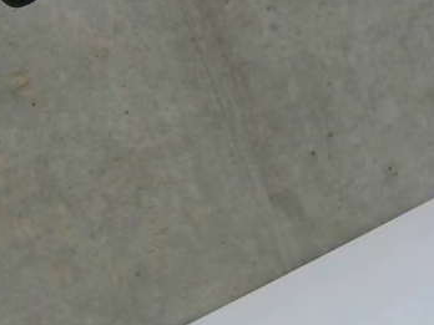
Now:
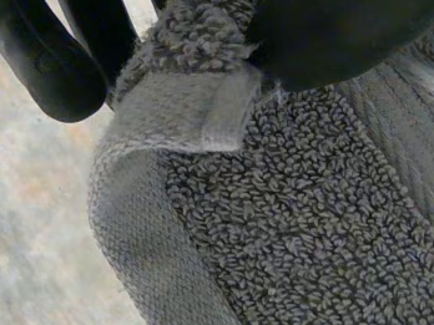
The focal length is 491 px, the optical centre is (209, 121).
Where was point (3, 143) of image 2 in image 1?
out of view
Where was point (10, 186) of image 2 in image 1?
out of view
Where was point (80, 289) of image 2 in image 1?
out of view
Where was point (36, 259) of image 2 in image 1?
out of view
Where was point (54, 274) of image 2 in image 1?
out of view
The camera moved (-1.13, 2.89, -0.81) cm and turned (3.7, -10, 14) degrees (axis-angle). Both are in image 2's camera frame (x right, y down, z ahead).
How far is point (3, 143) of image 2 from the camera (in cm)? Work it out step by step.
Same point in image 1: out of view, so can't triangulate
Depth ≈ 67.8 cm
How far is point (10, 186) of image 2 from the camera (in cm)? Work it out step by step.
Same point in image 1: out of view, so can't triangulate
Depth ≈ 67.5 cm
